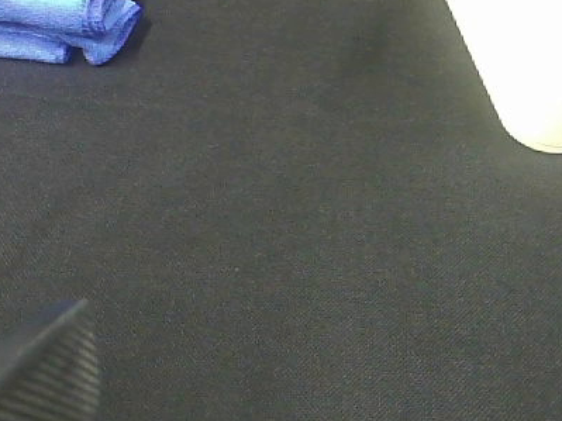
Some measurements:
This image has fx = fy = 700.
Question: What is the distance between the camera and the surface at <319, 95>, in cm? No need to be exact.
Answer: ~49 cm

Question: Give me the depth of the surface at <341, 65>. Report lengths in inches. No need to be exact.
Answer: ~20 in

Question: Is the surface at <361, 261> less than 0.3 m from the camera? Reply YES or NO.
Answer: NO

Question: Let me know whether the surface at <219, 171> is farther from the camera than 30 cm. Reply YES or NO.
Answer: YES

